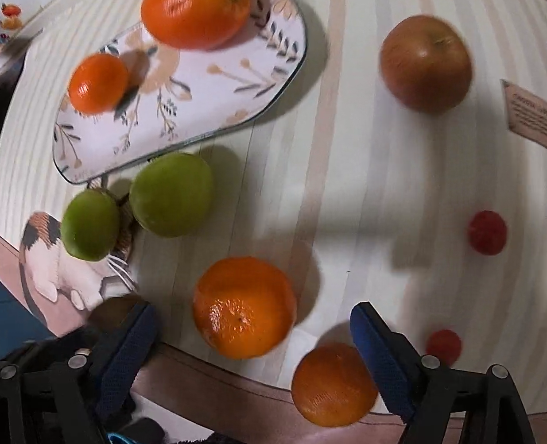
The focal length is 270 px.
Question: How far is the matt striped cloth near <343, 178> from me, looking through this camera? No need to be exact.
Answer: 17 cm.

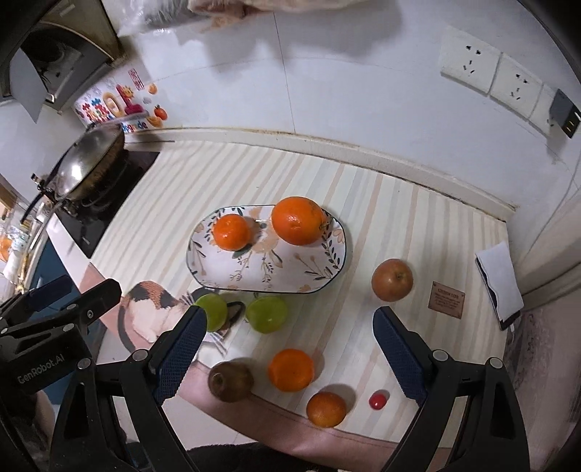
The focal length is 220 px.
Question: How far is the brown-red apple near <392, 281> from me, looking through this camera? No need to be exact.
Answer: 28 cm.

